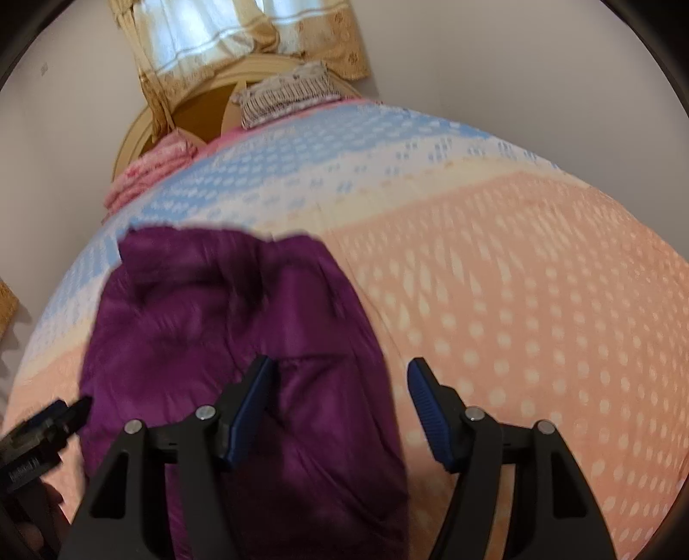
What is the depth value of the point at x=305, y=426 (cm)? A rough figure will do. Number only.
10
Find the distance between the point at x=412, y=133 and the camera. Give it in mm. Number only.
449
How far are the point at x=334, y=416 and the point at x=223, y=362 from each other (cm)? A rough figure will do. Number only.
7
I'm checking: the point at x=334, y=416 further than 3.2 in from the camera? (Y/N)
Y
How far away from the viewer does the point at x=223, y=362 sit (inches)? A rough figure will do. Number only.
5
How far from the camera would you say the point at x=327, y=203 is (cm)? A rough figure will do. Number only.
32
